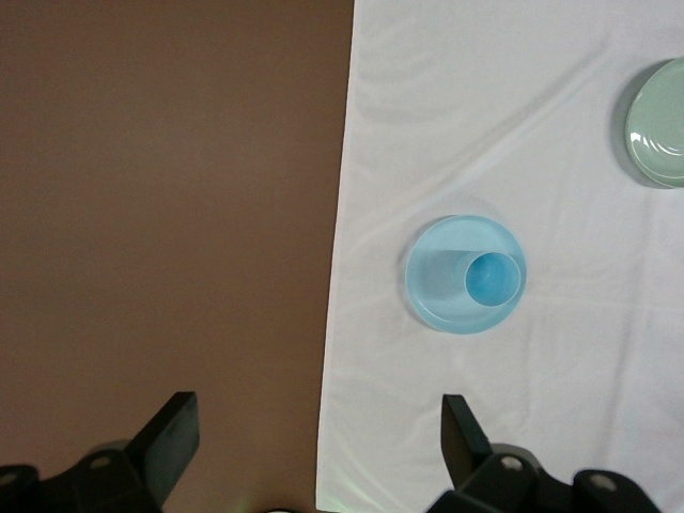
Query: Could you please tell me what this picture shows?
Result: It shows a view from above of a few dishes on a white cloth beside a plain brown surface, with black gripper parts at the bottom edge.
Query: If you stretched a string from the spot at (550, 484) straight to the cup at (492, 280), how long would it be?
Result: around 521 millimetres
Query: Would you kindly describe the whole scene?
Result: A white, slightly wrinkled cloth covers the right side of the view, while the left side is a plain brown surface. A light blue cup sits on a light blue plate on the cloth, and a pale green dish is partly visible at the right edge. Two black gripper fingers reach in from the bottom.
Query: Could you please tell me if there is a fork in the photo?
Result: No, there is no fork in view.
